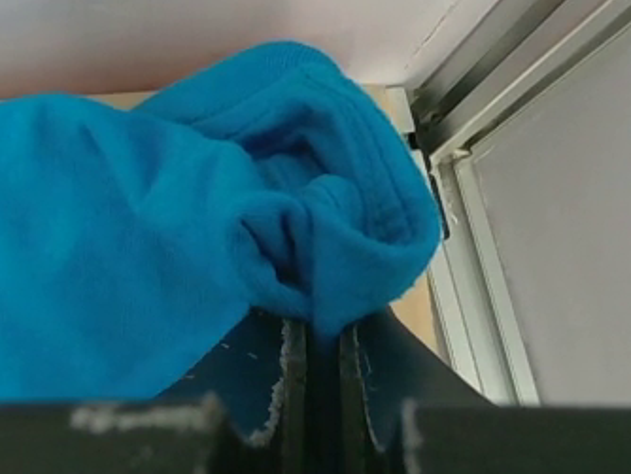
Of the pair point <85, 57> and point <499, 46>, the one farther out is point <499, 46>.
Going straight from point <346, 27> to point <369, 403> covers 18.9 cm.
Point <346, 27> sits 24.8 cm from the camera.
